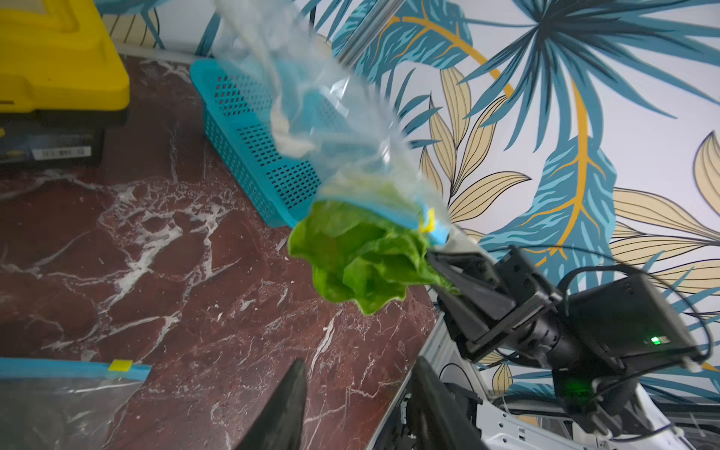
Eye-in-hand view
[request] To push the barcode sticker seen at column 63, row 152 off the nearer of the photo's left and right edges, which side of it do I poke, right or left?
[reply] right
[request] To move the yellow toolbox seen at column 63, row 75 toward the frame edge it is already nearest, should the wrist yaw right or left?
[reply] right
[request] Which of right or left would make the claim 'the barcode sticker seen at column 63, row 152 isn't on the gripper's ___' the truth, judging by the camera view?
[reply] right
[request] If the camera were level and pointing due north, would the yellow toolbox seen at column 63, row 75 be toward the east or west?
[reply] west
